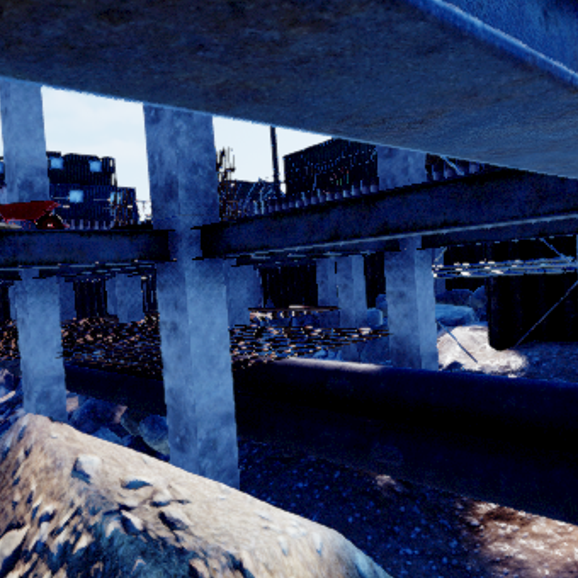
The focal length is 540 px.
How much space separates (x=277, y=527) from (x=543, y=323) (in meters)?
12.0

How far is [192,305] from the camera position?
631 cm

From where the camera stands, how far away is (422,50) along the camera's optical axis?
1.96ft

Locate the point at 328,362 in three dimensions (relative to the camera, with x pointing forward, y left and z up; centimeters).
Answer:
(828, -55, -110)

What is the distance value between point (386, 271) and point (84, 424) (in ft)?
28.9

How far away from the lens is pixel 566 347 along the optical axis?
11747mm

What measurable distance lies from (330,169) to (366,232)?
79.1 ft

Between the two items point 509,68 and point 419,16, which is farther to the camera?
point 509,68

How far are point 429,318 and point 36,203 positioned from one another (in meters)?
6.94

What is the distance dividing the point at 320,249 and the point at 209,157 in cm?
259

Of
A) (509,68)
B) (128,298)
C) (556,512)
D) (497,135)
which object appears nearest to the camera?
(509,68)

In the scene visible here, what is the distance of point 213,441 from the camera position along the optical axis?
255 inches

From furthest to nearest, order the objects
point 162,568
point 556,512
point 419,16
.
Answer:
point 556,512, point 162,568, point 419,16

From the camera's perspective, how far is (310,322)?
2576 centimetres

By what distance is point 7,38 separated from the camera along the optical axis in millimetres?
450

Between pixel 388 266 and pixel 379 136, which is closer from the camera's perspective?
pixel 379 136

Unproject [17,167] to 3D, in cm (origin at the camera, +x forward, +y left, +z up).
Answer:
(956, 507, 227)

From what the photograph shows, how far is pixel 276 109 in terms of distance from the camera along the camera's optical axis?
0.75 m

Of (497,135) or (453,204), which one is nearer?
(497,135)

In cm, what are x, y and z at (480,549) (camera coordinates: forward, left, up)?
(759, -247, -345)

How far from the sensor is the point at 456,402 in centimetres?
670

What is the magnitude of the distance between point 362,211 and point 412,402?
3173 mm

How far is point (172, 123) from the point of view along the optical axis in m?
6.19
